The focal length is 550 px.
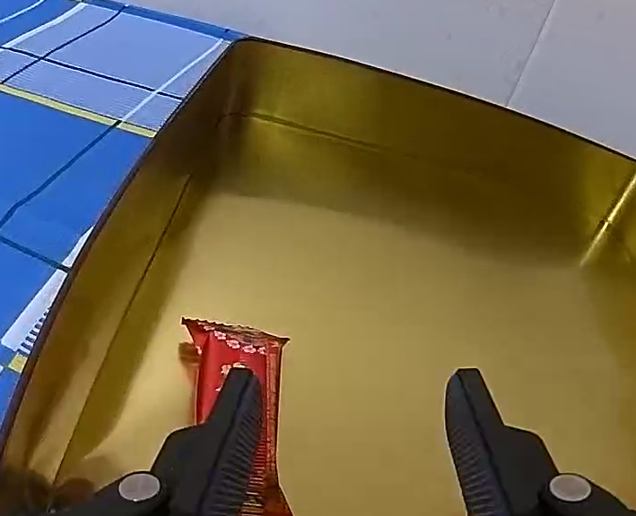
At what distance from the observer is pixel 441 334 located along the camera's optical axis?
0.232 metres

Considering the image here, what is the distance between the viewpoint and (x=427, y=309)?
9.46 inches

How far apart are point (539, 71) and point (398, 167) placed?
0.625 ft

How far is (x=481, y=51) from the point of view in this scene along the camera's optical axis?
41.3cm

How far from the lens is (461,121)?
31.1cm

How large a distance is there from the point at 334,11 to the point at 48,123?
251 mm

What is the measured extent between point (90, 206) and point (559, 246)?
25.6 cm

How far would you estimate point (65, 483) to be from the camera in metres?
0.140

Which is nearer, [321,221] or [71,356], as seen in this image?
[71,356]

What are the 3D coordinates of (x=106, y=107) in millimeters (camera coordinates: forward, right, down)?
(297, -124, -86)

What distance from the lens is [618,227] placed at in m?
0.328

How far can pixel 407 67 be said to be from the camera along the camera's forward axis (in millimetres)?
435

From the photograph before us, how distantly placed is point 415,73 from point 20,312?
361 millimetres

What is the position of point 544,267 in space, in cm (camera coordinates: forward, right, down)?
(28.5, 12.4, 0.6)

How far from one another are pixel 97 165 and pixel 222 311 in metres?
0.109

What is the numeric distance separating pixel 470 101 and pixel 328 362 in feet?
0.597

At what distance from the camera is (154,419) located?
16.9 cm

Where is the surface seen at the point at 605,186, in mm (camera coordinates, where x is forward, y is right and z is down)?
(321, 185, -45)

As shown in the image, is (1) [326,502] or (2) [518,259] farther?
(2) [518,259]

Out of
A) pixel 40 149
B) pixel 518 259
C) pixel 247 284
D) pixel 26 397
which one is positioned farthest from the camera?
pixel 518 259

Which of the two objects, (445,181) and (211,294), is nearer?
(211,294)

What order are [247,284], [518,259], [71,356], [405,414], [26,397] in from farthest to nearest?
[518,259] → [247,284] → [405,414] → [71,356] → [26,397]

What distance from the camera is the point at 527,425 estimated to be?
20.4cm
